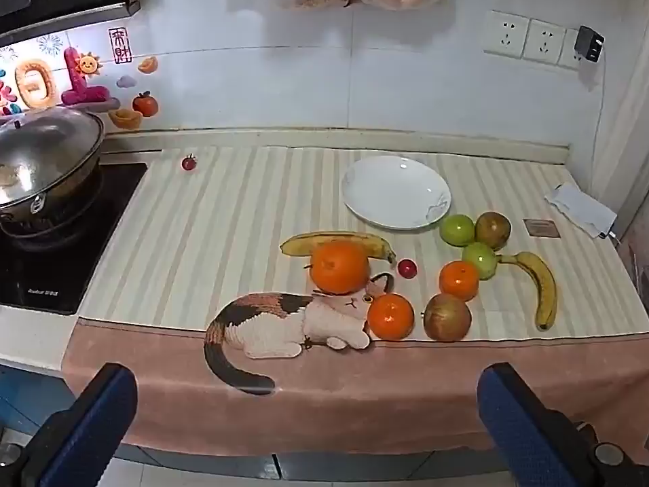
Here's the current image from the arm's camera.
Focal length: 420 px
Operator: Suppose the large orange near (338, 265) gets packed so it sits right over the red-green apple. In the photo, does the large orange near (338, 265) move right or left?
Robot: Right
Operator: Suppose a haze effect is added that grows stronger toward the bottom of the picture; which of the red-green apple or the brown pear looks hazier?
Robot: The red-green apple
Operator: To widen the gap between the brown pear and the lidded wok by nudging only the lidded wok, which side of the lidded wok do you touch, left or right, in the camera's view?
Robot: Right
Operator: If you scatter-plot the objects' pixel coordinates on matplotlib's default y-up axes without inverting them, which of the large orange near (338, 265) or the lidded wok is plotted higher?
Robot: The large orange
Operator: In this frame rotated by 180 degrees, is the lidded wok to the right or left of the brown pear?
Robot: Right
